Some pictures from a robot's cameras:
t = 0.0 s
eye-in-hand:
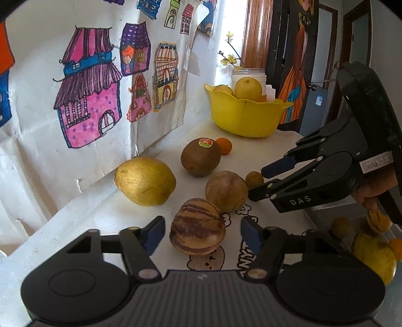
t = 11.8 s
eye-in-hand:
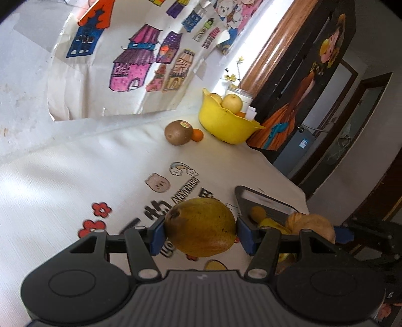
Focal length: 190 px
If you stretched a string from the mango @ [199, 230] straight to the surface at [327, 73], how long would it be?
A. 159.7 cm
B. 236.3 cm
A
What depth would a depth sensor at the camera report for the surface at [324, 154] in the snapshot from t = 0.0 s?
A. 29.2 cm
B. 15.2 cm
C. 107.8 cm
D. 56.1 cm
B
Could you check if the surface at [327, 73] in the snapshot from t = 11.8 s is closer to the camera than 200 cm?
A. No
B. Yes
B
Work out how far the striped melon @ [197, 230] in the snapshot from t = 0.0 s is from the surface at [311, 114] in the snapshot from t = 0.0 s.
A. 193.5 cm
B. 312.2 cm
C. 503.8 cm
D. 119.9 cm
A
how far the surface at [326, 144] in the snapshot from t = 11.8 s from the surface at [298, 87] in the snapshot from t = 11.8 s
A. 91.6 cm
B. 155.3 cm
B
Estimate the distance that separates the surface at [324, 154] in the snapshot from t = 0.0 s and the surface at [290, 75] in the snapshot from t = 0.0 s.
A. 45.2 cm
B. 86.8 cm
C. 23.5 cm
B
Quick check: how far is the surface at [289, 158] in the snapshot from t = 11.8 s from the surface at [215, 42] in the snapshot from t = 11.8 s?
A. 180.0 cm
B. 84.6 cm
A
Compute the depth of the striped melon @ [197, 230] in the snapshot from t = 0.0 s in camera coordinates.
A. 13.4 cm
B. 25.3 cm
A
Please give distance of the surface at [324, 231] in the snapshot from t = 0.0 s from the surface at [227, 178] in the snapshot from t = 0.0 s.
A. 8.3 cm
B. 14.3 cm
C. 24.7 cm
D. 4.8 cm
B
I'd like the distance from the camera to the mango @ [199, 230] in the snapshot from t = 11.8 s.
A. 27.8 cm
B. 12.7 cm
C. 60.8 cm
B
